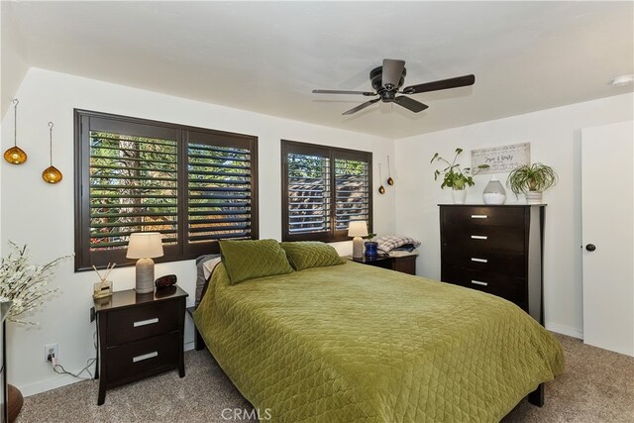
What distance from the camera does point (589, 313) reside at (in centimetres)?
301

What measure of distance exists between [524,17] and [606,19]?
0.48m

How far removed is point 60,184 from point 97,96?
2.54 ft

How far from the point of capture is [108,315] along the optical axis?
2184mm

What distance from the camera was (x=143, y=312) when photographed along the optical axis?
232cm

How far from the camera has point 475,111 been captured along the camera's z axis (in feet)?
11.3

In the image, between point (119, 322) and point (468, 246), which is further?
point (468, 246)

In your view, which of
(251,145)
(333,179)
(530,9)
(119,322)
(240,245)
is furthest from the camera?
(333,179)

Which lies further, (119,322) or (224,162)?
(224,162)

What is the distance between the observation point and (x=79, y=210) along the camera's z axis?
2.46 meters

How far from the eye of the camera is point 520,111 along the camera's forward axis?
345cm

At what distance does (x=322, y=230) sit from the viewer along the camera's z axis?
403 centimetres

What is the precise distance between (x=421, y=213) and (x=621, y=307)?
2.30 m

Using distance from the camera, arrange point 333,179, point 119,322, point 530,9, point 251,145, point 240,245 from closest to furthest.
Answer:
point 530,9 → point 119,322 → point 240,245 → point 251,145 → point 333,179

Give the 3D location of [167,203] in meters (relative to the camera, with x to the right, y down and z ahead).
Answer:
(-1.38, -0.07, 2.87)

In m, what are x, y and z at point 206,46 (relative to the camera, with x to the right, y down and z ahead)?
(-0.71, -1.07, 2.00)

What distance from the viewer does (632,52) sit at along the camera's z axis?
6.91 ft

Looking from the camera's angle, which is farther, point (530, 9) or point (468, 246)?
point (468, 246)

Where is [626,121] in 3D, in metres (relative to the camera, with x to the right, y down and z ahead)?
(2.89, -0.84, 2.90)

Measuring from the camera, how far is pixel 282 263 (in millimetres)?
2910

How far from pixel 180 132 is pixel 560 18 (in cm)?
294

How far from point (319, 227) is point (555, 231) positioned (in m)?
2.64

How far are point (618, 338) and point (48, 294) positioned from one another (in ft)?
15.9
